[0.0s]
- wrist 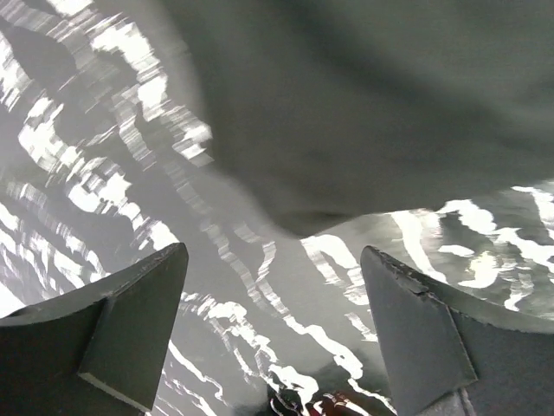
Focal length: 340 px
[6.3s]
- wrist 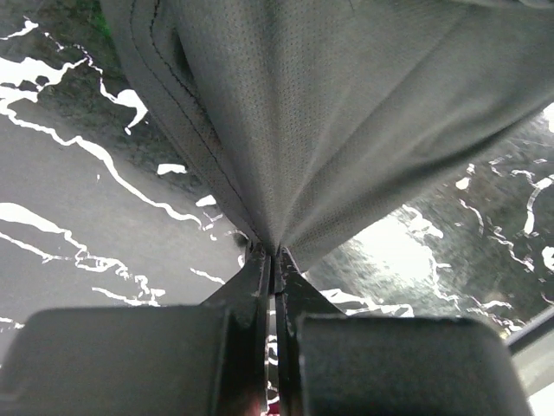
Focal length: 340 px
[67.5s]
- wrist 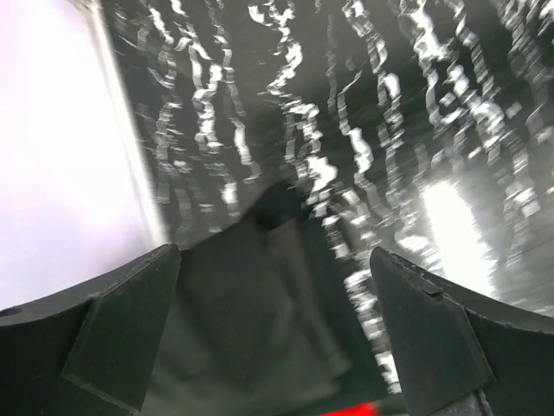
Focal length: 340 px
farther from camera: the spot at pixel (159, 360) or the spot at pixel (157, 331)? spot at pixel (159, 360)
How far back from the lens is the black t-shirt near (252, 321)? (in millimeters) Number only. 349
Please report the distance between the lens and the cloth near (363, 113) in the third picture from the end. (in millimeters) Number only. 157
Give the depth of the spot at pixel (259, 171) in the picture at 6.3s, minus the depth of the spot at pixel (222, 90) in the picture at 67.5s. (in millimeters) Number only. -309
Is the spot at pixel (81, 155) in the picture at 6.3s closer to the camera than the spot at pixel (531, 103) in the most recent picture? yes
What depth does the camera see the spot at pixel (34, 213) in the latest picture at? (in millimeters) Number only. 352
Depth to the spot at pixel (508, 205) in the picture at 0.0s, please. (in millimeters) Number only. 152
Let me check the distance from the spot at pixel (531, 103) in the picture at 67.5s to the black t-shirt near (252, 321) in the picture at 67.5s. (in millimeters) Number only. 383
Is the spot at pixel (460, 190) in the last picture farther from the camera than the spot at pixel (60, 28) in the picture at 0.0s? yes
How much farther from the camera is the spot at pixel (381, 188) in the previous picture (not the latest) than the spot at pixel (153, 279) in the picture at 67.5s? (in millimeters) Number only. 50
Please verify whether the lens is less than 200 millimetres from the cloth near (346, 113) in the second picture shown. yes
